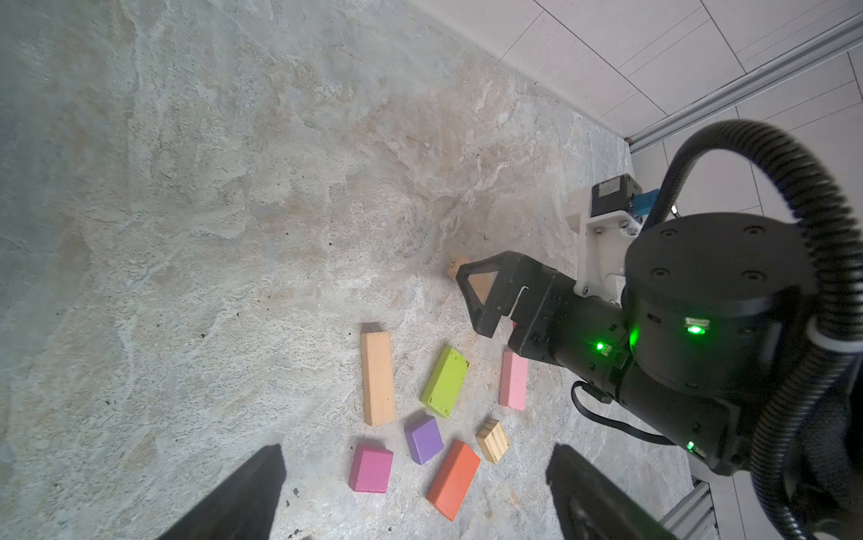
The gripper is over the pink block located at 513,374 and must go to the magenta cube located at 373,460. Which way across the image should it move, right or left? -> left
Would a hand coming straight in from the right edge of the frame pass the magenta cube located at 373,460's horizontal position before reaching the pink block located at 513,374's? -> no
